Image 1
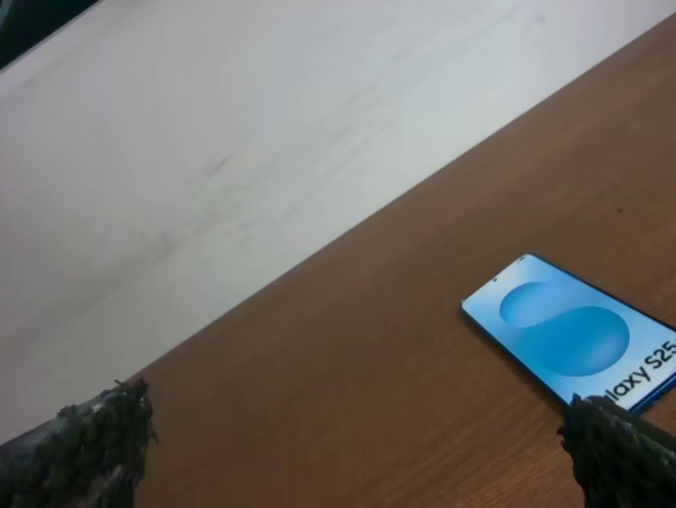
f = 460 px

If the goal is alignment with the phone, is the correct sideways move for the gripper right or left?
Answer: right
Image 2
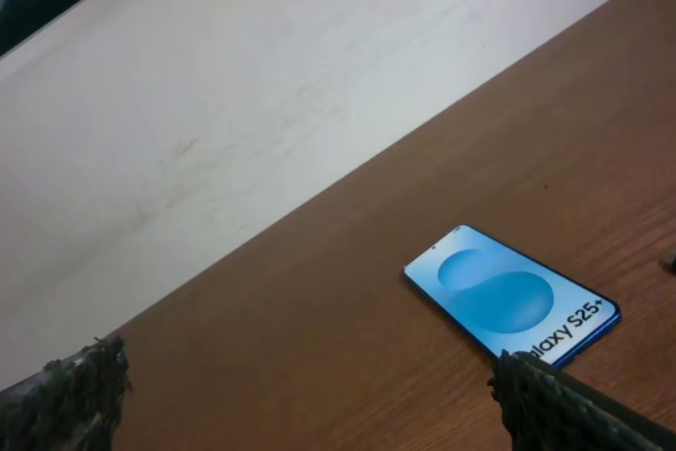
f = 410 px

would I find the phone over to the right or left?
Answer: right
